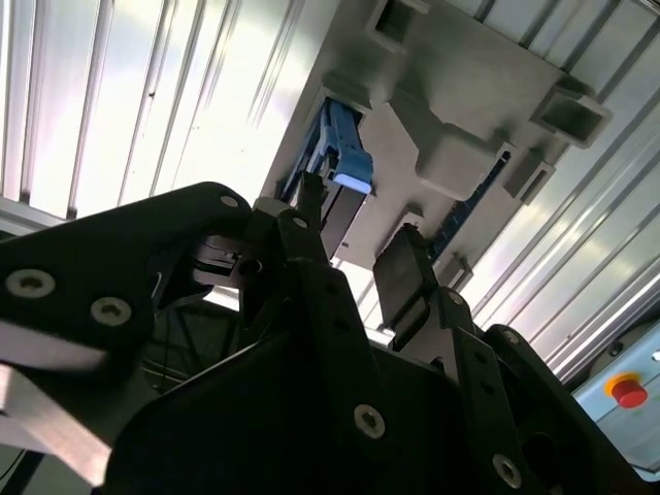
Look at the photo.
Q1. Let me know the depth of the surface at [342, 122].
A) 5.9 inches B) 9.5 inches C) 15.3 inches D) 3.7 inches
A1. B)

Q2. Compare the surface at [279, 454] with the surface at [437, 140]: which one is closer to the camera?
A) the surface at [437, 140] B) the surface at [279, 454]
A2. B)

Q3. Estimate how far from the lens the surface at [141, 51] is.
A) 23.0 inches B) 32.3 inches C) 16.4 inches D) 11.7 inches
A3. D)

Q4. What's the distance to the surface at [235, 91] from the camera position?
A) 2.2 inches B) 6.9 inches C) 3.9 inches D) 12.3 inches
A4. D)

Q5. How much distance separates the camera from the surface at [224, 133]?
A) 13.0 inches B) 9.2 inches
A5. A)

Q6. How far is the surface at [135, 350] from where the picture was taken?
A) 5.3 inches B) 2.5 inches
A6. B)

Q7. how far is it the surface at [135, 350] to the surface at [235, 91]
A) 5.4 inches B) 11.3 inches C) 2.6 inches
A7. B)

